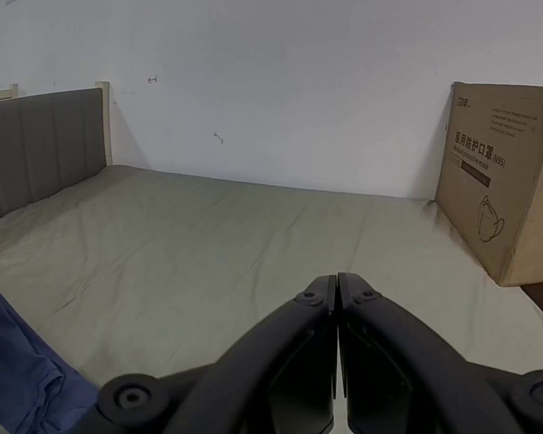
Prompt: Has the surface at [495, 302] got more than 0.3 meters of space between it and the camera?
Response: yes

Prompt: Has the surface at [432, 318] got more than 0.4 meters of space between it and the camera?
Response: yes

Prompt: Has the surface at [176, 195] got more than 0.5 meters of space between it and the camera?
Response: yes

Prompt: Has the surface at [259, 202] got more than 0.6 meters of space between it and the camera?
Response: yes

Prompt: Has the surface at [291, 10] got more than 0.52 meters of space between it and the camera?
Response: yes

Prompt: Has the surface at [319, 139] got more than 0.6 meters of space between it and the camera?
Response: yes

